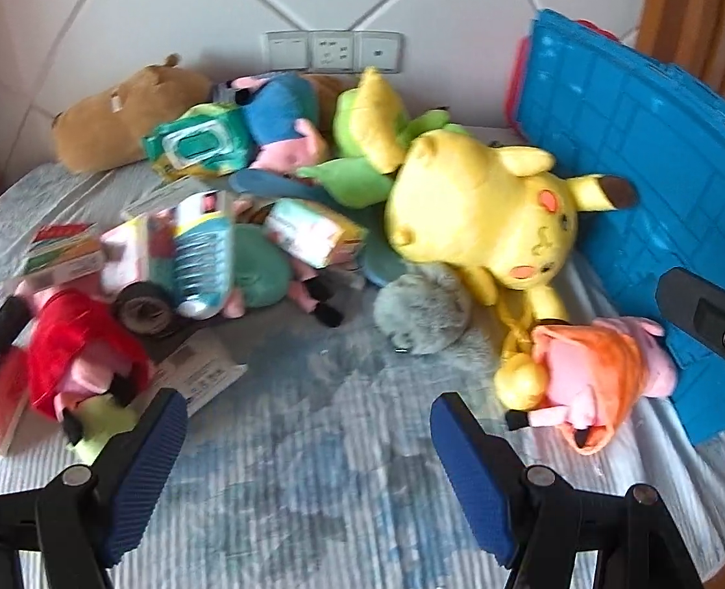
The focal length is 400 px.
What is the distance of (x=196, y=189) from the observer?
0.52 metres

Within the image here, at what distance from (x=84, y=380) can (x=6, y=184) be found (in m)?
0.73

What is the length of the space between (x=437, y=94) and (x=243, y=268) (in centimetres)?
62.4

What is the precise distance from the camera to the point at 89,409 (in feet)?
0.85

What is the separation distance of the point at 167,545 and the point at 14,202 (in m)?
0.65

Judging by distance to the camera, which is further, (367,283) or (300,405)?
(367,283)

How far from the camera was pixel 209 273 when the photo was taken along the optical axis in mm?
334

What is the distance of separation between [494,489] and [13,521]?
0.10m

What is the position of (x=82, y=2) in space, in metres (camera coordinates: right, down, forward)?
(-0.453, -0.508, 0.413)

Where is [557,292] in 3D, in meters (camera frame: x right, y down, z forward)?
(0.252, -0.002, 0.469)

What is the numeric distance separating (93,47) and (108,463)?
0.75 metres

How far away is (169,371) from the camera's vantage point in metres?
0.33

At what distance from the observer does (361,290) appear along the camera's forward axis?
44.8 cm

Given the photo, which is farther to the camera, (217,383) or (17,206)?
(17,206)

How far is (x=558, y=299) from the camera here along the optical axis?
0.43m

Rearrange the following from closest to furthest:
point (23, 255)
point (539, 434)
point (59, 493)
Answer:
point (59, 493) < point (539, 434) < point (23, 255)

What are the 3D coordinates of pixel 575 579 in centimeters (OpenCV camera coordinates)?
(20.9, 25.8, 25.9)

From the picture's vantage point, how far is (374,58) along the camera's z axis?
0.66 metres

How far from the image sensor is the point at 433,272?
1.275 ft

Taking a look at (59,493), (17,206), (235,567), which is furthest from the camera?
(17,206)

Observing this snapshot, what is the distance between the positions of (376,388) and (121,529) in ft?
1.06

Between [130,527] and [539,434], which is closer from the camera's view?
[130,527]

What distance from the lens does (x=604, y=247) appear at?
458 mm
